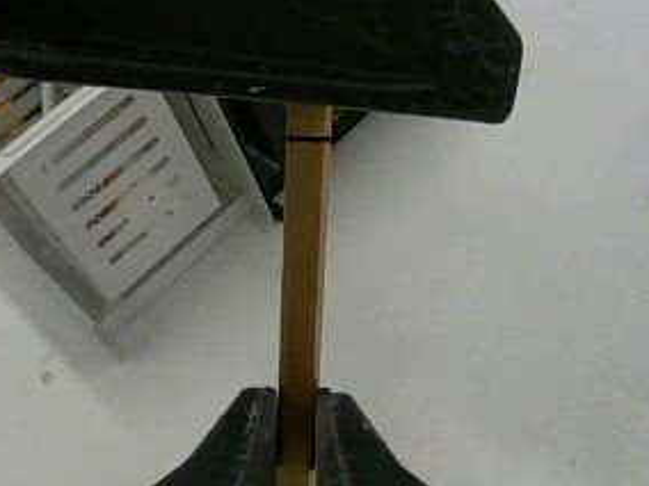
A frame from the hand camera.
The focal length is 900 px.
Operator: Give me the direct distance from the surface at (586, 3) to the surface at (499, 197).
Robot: 139 mm.
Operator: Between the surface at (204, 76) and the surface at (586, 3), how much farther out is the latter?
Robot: 382 mm.
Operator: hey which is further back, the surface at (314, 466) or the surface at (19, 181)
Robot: The surface at (19, 181).
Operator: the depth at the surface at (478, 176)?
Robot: 446 mm.
